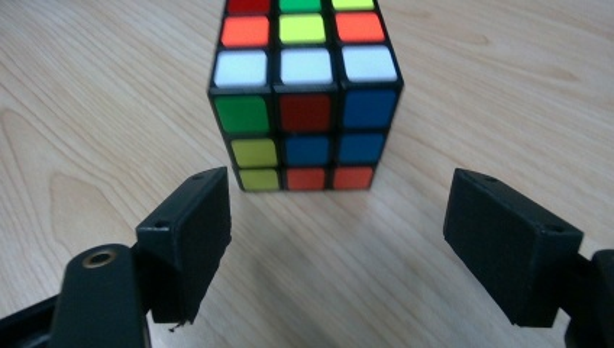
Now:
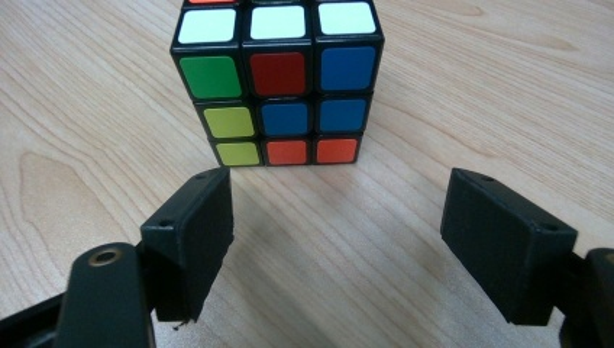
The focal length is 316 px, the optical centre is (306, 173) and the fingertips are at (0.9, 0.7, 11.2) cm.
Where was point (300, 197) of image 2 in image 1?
[316, 221]
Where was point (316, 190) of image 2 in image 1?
[332, 215]
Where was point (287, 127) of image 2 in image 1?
[308, 158]
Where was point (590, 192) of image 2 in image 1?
[593, 221]
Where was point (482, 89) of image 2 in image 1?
[490, 118]
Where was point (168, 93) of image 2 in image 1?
[189, 117]
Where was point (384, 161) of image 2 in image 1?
[396, 188]
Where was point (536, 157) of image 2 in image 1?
[541, 185]
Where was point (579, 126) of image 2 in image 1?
[582, 156]
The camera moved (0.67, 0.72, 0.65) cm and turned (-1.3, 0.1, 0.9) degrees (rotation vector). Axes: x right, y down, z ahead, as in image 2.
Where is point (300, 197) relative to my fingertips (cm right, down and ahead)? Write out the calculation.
Same point in image 1: (316, 221)
Lens distortion: small
With the camera's turn undone = (316, 221) rotated by (1.3, -0.1, -0.9) degrees = (316, 214)
Parallax in y = 214 - 197 = 17 px
Pixels from centre = 214 - 173 = 41 px
Depth = (focal length * move down - pixels from centre * move ahead) / parallax = (316 * 0.72 - 41 * 0.65) / 17 = (227.52 - 26.65) / 17 = 200.87 / 17 = 11.8 cm
Right of the camera = (x - centre x) * depth / focal length = (300 - 306) * 11.8 / 316 = -0.2 cm
Down from the camera = (y - centre y) * depth / focal length = (197 - 173) * 11.8 / 316 = 0.9 cm
Offset = (right, down, depth) - fingertips = (-0.2, 0.9, 11.8) - (0.9, 0.7, 11.2) = (-1.1, 0.2, 0.6) cm
Between the fingers? yes
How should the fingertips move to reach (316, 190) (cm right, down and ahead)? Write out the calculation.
Same point in image 1: (332, 215)
Lens distortion: small
With the camera's turn undone = (332, 215) rotated by (1.3, -0.1, -0.9) degrees = (332, 207)
Parallax in y = 207 - 190 = 17 px
Pixels from centre = 207 - 173 = 34 px
Depth = (focal length * move down - pixels from centre * move ahead) / parallax = (316 * 0.72 - 34 * 0.65) / 17 = (227.52 - 22.1) / 17 = 205.42 / 17 = 12.1 cm
Right of the camera = (x - centre x) * depth / focal length = (316 - 306) * 12.1 / 316 = 0.4 cm
Down from the camera = (y - centre y) * depth / focal length = (190 - 173) * 12.1 / 316 = 0.7 cm
Offset = (right, down, depth) - fingertips = (0.4, 0.7, 12.1) - (0.9, 0.7, 11.2) = (-0.5, 0.0, 0.9) cm
Between the fingers? maybe
